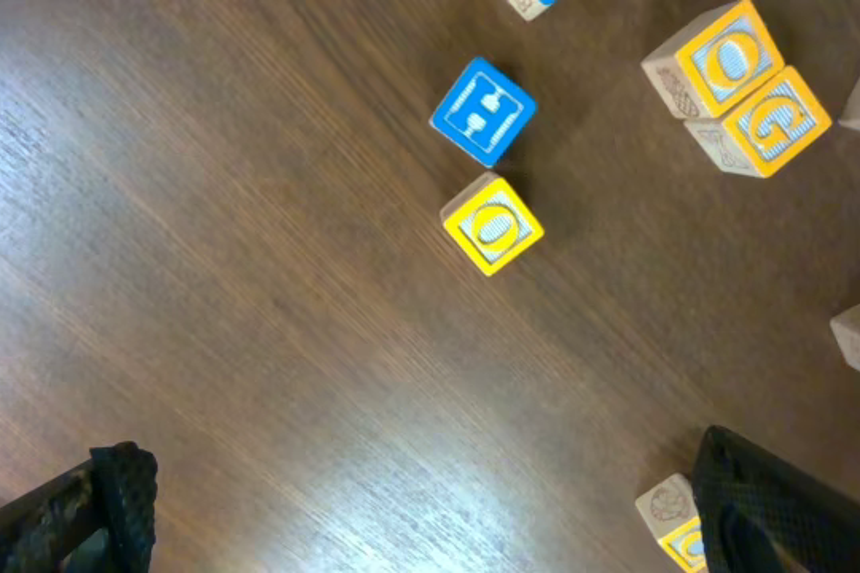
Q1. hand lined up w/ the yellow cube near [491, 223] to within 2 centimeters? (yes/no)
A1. no

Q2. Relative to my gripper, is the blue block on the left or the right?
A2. right

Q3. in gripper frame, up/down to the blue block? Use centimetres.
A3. 4.7 centimeters up

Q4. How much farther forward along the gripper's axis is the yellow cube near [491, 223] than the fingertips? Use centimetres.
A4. 12.9 centimeters

